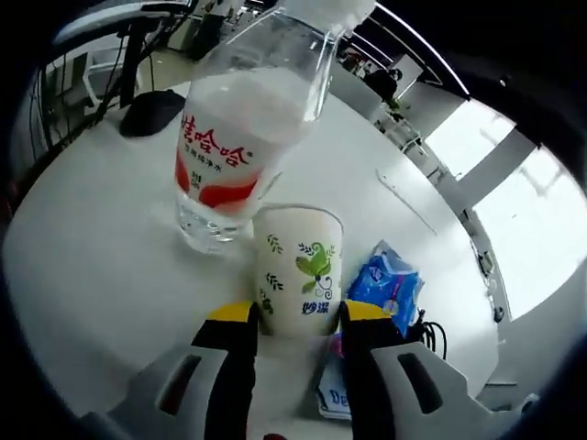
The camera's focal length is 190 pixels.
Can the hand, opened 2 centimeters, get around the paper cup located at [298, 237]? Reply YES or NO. NO
